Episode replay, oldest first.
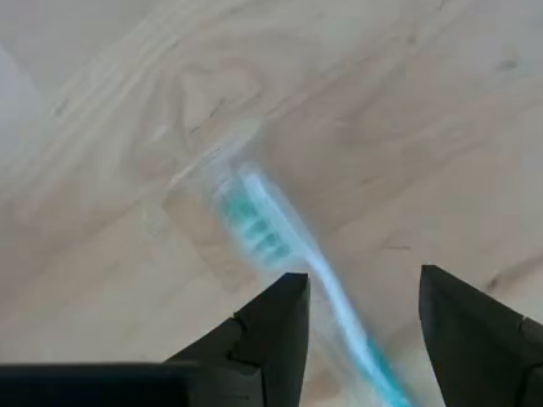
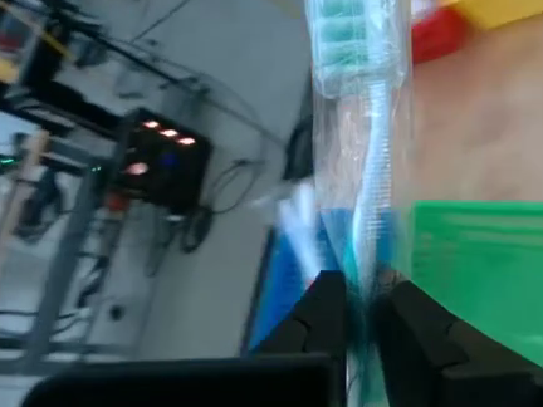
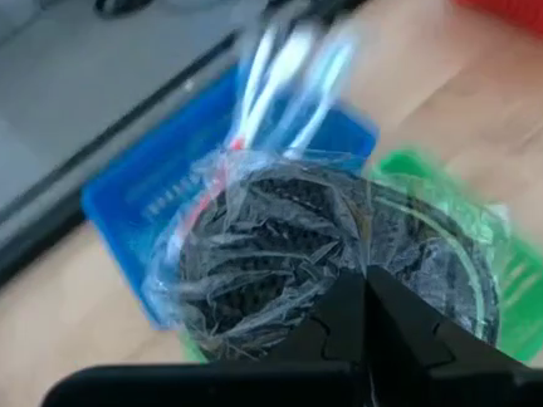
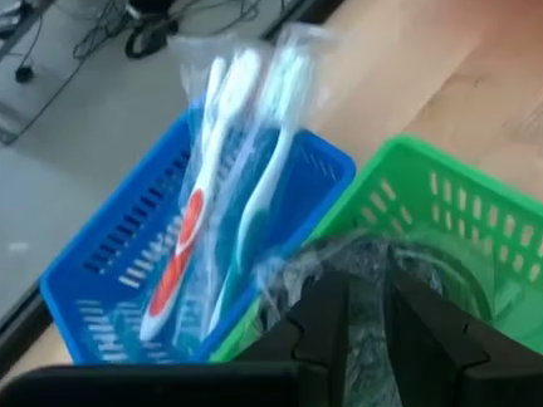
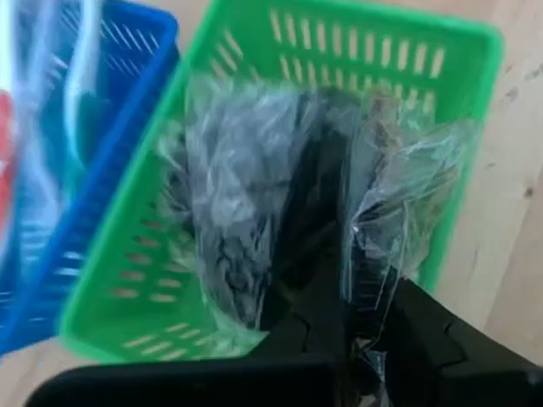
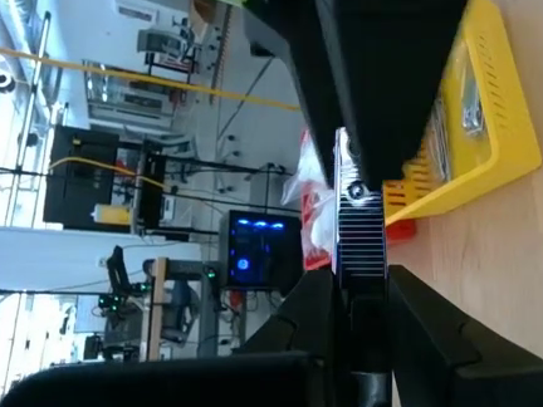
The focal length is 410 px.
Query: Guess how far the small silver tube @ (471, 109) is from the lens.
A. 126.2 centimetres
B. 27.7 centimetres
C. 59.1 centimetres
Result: B. 27.7 centimetres
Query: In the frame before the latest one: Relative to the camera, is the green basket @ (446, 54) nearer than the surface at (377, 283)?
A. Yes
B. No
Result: B. No
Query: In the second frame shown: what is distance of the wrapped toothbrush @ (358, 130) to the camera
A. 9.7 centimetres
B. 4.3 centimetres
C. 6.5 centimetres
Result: A. 9.7 centimetres
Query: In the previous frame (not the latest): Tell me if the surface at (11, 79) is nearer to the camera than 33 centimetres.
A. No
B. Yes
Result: B. Yes
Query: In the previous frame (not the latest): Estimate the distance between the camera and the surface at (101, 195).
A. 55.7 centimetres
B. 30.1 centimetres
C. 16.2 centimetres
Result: C. 16.2 centimetres
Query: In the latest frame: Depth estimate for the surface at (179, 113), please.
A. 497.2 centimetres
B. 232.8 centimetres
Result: A. 497.2 centimetres
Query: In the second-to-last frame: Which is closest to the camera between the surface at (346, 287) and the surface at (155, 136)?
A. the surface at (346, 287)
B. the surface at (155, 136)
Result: A. the surface at (346, 287)
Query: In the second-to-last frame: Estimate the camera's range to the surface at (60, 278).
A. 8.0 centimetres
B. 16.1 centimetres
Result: B. 16.1 centimetres
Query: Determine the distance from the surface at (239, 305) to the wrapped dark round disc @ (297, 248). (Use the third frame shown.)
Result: 2.3 centimetres
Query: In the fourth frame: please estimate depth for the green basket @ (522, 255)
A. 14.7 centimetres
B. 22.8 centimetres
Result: A. 14.7 centimetres
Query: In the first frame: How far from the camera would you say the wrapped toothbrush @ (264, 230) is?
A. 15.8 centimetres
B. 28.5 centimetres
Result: A. 15.8 centimetres
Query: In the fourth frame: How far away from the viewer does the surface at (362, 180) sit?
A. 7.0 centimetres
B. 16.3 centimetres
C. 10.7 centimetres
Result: B. 16.3 centimetres
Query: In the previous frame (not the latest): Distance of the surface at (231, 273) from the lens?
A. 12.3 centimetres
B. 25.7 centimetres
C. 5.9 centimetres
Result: A. 12.3 centimetres
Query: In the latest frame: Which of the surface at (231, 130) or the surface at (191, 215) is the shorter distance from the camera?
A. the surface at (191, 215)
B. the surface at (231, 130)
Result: A. the surface at (191, 215)
